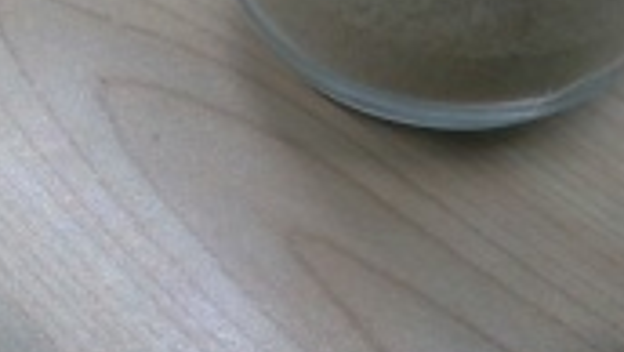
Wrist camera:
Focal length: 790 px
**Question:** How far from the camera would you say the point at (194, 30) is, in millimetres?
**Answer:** 104 mm

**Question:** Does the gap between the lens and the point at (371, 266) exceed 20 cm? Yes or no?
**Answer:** No

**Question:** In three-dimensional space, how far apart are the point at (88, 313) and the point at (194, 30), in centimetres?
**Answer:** 4.1 cm

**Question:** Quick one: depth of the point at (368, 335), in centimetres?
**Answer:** 8.2 cm

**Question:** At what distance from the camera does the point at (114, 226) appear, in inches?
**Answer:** 3.4 in

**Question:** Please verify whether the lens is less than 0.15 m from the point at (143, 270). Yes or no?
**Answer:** Yes

